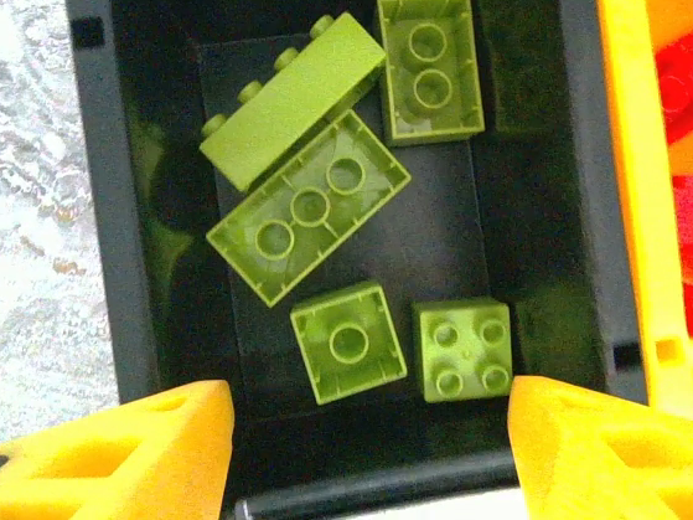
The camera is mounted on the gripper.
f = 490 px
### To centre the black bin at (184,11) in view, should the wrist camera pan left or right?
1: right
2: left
2

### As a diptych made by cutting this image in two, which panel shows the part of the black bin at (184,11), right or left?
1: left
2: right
1

